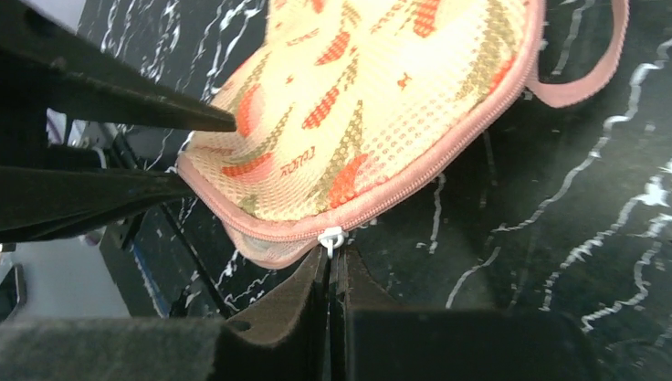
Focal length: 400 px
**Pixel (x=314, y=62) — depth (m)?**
Pixel (x=314, y=62) sits about 0.199 m away.

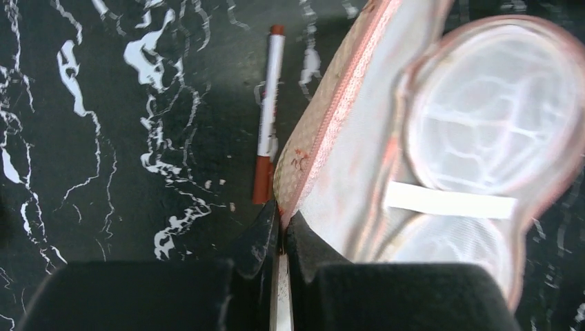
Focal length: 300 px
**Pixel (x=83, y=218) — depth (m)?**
Pixel (x=83, y=218) sits about 0.239 m away.

